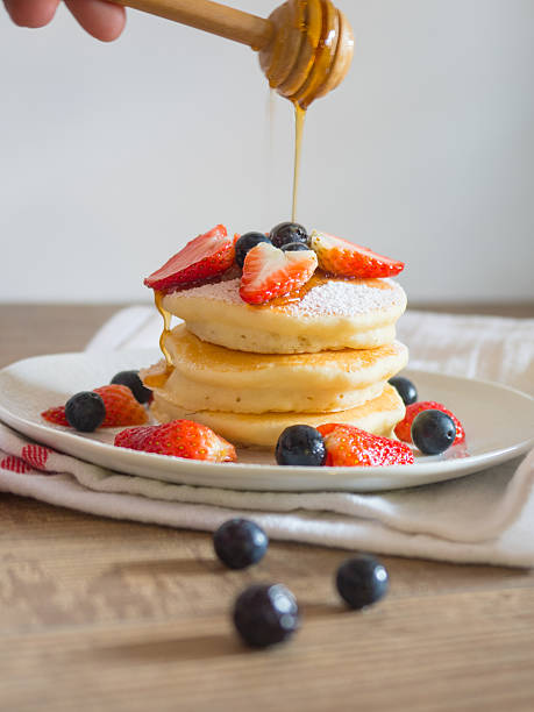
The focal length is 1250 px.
In this image, is the blueberry at (x=265, y=614) narrower than 30 mm? (yes/no)
=> yes
Which is largest, the strawberry at (x=178, y=441) or the stack of pancakes at (x=280, y=358)? Tell me briefly.
=> Going with the stack of pancakes.
The length of the pancake at (x=271, y=376) is what? Answer in a sentence.
=> That's around 85 mm.
